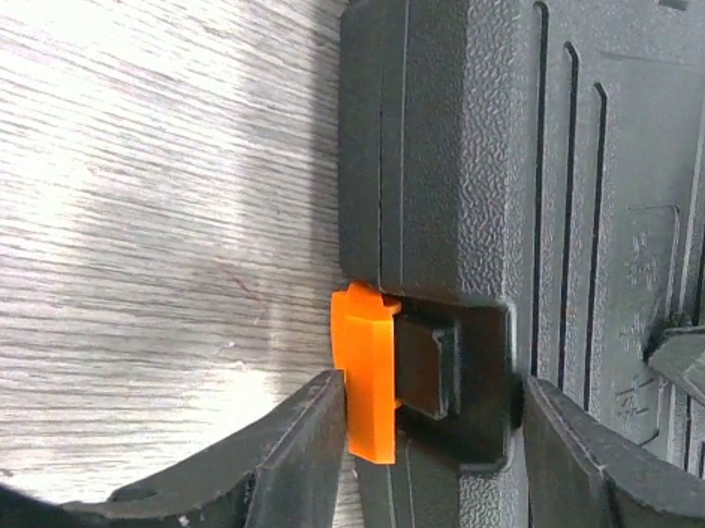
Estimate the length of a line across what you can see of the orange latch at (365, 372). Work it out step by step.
Actual size ≈ 4.5 cm
Edge pixels: (365, 286), (365, 459)
Size in the image = 459 − 286 = 173 px
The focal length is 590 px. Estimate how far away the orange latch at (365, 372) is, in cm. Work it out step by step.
Distance from the camera = focal length × actual size / size in the image = 590 × 4.5 / 173 = 15.3 cm
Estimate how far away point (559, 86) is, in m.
0.137
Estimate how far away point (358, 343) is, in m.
0.146
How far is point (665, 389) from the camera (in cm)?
20.7
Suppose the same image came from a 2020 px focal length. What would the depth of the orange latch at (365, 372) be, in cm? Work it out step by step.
Distance from the camera = focal length × actual size / size in the image = 2020 × 4.5 / 173 = 52.5 cm
